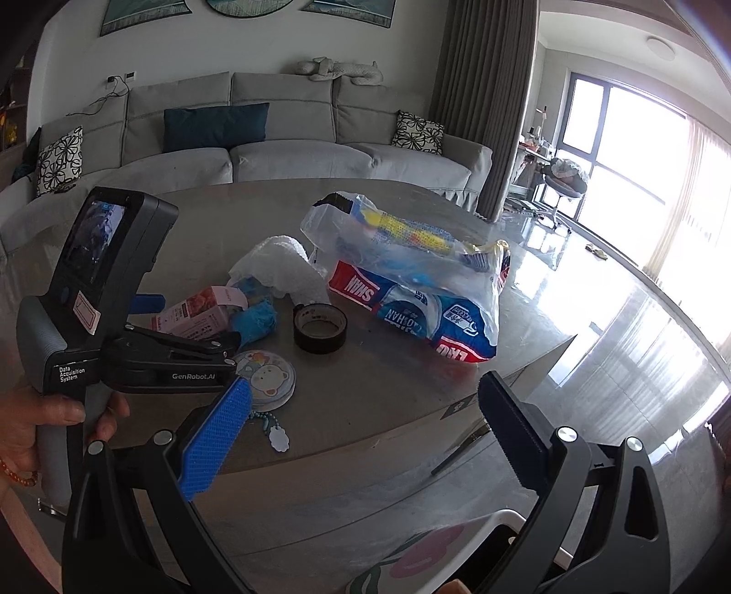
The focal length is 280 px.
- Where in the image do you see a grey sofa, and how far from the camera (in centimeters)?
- (274, 151), 120 cm
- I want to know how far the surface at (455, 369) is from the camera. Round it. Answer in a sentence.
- The estimated depth of the surface at (455, 369) from the camera is 25 cm.
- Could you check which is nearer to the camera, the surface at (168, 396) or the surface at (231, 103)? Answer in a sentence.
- Between the surface at (168, 396) and the surface at (231, 103), the one more in the foreground is the surface at (168, 396).
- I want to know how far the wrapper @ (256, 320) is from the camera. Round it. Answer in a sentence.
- The z-distance from the camera to the wrapper @ (256, 320) is 24 cm.
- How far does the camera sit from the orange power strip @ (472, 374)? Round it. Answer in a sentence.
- I can't tell, because I don't see any orange power strip.
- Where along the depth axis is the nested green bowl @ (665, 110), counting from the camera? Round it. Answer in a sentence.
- I'd need a view that shows the nested green bowl, and this one doesn't.
